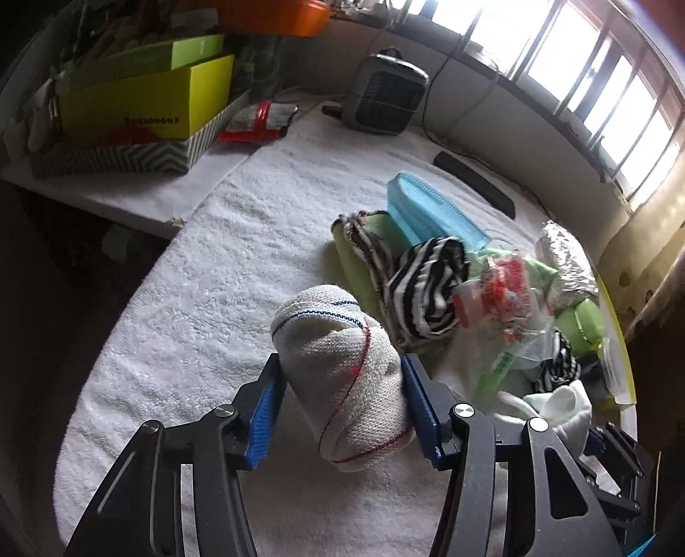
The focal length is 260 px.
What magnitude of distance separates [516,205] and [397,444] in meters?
0.496

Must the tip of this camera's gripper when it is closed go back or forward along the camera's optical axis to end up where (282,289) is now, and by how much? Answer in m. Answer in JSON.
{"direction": "forward", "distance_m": 0.040}

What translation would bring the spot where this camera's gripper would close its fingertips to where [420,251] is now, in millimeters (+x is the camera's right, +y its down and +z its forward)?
(44, -57, 8)

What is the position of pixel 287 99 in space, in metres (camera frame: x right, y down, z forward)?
(-0.097, -0.347, 0.379)

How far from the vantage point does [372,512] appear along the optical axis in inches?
4.24

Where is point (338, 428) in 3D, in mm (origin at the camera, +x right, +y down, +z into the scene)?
(-1, 50, 87)

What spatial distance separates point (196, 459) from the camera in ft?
0.174

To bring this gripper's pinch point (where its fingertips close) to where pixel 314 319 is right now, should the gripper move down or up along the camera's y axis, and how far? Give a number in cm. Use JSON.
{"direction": "up", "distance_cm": 2.4}

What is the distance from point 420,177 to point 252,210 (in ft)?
0.747

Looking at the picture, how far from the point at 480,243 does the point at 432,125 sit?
0.477 metres

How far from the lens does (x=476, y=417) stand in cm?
7.0

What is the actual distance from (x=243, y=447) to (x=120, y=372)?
10.8cm

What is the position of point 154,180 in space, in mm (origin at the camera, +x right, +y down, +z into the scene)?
(-189, -113, 200)

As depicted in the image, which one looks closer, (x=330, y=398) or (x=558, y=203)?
(x=330, y=398)

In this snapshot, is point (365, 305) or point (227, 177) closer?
point (365, 305)

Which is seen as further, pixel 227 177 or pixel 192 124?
pixel 192 124

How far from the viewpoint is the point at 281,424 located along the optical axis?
0.125 metres

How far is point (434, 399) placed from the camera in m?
0.082

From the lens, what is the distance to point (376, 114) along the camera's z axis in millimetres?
330

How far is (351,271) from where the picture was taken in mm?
174

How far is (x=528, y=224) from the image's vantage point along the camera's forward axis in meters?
0.370

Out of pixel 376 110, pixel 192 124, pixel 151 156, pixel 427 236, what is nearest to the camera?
pixel 427 236

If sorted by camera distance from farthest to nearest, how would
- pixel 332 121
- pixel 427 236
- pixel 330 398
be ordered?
pixel 332 121 > pixel 427 236 > pixel 330 398

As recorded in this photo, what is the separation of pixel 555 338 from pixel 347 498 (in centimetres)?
21.1

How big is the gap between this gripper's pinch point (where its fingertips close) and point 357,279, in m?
0.059

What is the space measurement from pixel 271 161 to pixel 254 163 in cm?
1.8

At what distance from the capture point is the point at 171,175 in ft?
0.685
